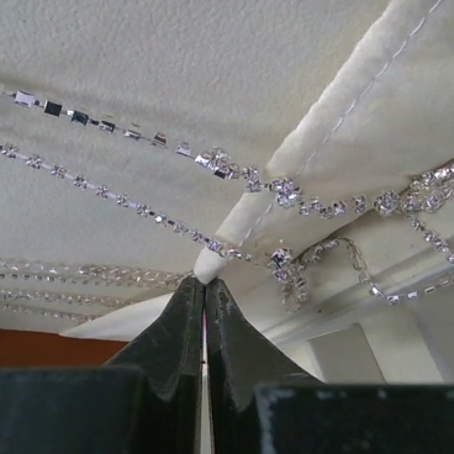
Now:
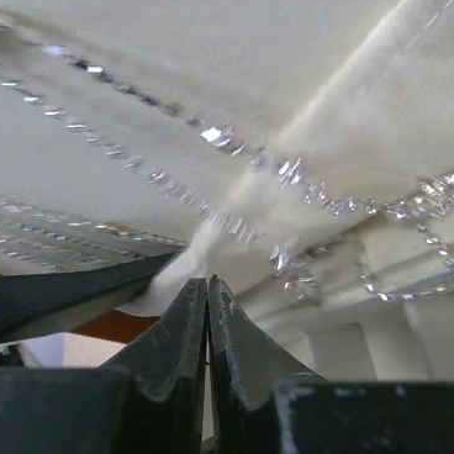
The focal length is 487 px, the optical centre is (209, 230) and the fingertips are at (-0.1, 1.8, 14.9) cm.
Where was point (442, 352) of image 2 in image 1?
[447, 345]
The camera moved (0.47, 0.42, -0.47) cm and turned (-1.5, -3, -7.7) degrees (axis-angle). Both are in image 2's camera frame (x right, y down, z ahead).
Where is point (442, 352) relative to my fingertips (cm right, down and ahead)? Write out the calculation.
Same point in image 1: (447, 345)
Lens distortion: small
Corrected for the turn = (447, 345) rotated by (1.5, 3, 7.7) degrees = (460, 368)
Shift in x = 460 - 442 = 18 px
Pixels from centre = 460 - 209 = 251 px
Depth = (focal length * move right - pixels from centre * move ahead) / shift = (487 * 0.47 - 251 * (-0.47)) / 18 = (228.89 - (-117.97)) / 18 = 346.86 / 18 = 19.3 cm
Right of the camera = (x - centre x) * depth / focal length = (442 - 209) * 19.3 / 487 = 9.2 cm
Down from the camera = (y - centre y) * depth / focal length = (352 - 230) * 19.3 / 487 = 4.8 cm
From the fingertips = (right, down, depth) - fingertips = (9.2, 4.8, 19.3) - (-0.1, 1.8, 14.9) = (9.3, 3.0, 4.4) cm
If I closed now, would that point be between the fingertips? no
